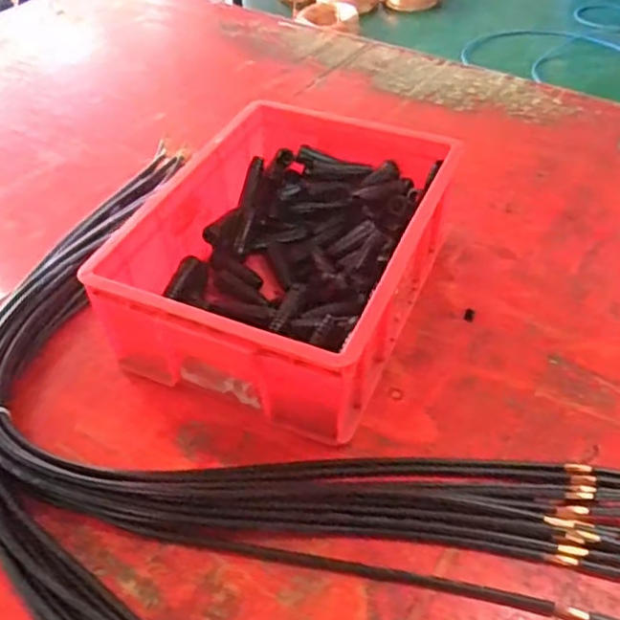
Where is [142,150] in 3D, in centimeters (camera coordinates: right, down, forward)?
(-27.4, -26.0, 105.1)

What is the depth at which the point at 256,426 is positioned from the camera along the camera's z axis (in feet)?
2.349

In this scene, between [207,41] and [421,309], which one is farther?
[207,41]

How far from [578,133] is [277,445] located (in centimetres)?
77.8

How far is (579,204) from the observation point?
0.980 meters

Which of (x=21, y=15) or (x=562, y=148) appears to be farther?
(x=21, y=15)

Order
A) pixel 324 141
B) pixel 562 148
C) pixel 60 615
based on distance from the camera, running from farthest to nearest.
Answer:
pixel 562 148 → pixel 324 141 → pixel 60 615

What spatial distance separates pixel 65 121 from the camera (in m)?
1.089

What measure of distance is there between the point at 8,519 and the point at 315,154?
1.808 feet

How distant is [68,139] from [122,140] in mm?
88

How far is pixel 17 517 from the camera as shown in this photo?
0.593 metres

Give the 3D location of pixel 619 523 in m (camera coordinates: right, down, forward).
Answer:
(0.288, 0.199, 0.600)

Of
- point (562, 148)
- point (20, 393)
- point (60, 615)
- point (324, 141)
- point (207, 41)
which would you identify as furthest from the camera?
point (207, 41)

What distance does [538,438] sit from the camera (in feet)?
2.252

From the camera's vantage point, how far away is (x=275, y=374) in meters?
0.616

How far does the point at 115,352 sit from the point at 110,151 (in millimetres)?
425

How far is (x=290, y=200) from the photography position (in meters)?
0.844

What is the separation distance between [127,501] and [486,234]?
1.946 feet

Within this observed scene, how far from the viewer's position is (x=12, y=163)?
39.76 inches

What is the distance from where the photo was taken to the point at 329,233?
82.3 centimetres

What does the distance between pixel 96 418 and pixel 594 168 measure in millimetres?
855

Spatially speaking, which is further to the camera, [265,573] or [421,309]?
[421,309]

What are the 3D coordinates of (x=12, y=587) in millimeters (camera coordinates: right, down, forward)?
(-262, 245, 569)
